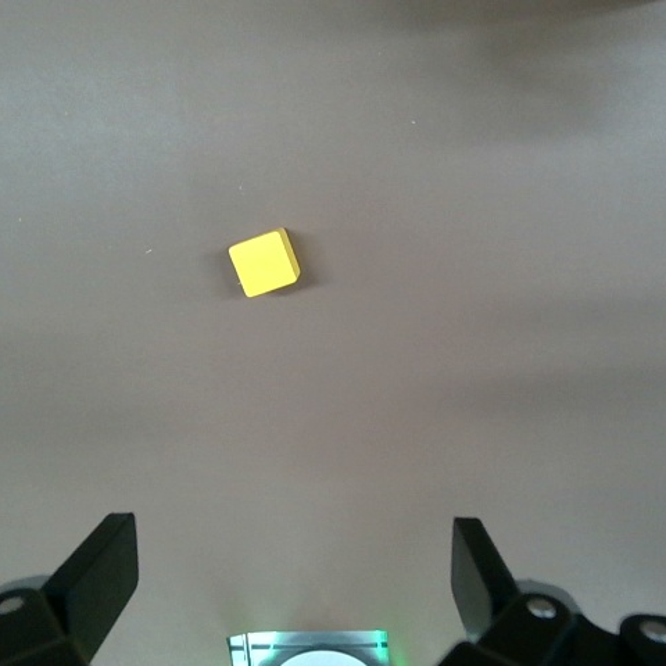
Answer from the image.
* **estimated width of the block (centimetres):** 5.8
